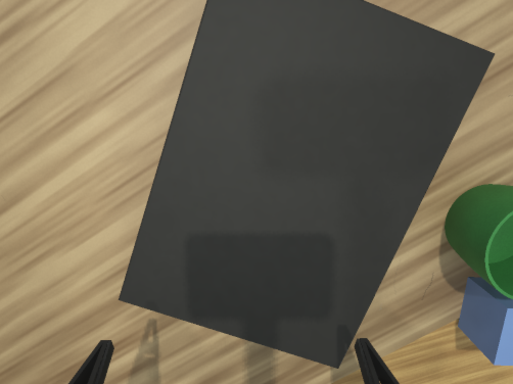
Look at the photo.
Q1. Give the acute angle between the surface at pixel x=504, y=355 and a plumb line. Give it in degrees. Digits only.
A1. 90

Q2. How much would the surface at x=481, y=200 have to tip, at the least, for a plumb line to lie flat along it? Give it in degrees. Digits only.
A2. 5

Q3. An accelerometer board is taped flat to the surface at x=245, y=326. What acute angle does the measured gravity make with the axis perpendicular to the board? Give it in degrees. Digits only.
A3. 0

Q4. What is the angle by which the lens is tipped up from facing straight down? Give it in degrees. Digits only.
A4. 14

